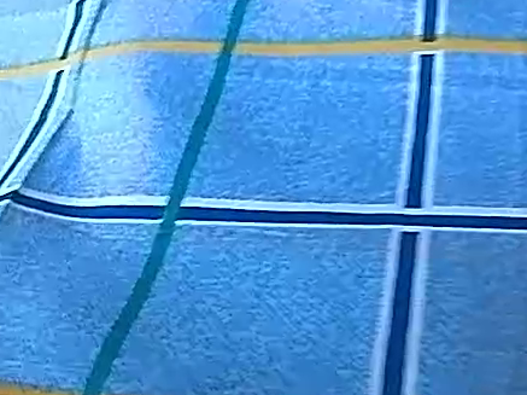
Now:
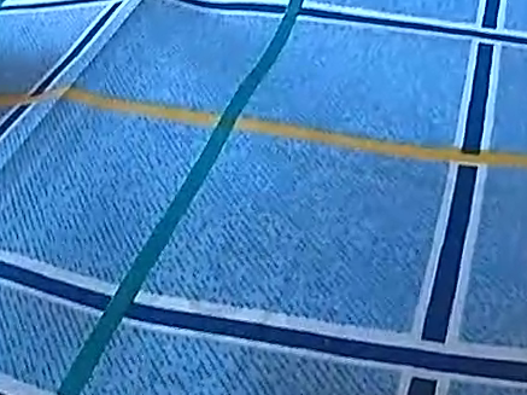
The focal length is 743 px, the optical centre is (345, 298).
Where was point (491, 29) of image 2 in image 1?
[416, 209]
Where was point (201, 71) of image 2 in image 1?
[62, 322]
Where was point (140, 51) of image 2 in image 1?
out of view
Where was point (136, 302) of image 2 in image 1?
out of view
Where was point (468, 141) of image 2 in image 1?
out of view
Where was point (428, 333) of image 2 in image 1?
out of view
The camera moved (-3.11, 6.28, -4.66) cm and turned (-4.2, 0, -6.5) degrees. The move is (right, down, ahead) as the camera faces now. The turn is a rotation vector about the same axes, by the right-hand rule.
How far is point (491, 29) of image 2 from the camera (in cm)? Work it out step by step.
In image 1: (416, 209)
Lens distortion: too large to triangulate
Estimated depth ≈ 27.1 cm
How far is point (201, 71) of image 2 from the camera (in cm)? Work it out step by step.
In image 1: (62, 322)
Lens distortion: too large to triangulate
Estimated depth ≈ 25.0 cm
